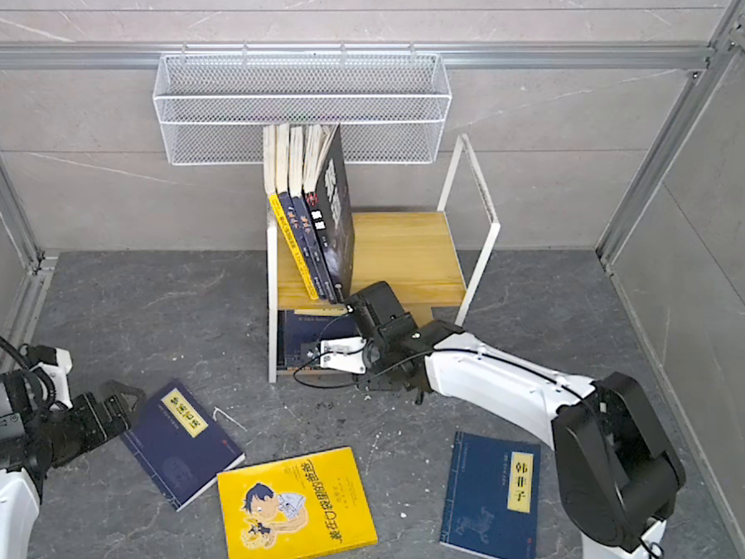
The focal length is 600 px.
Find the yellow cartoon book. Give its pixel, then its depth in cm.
(275, 515), 87.3 cm
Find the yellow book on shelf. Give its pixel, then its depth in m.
(269, 137), 0.802 m
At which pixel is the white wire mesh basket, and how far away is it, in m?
(208, 99), 0.989 m
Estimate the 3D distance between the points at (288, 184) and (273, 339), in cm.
28.6
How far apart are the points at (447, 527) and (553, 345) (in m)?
0.418
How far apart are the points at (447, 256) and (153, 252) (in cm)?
60.5
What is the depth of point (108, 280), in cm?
119.2
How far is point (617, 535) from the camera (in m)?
0.512
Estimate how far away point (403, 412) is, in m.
0.997
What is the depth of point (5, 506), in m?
0.528
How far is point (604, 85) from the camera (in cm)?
100.3
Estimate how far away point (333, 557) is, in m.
0.851
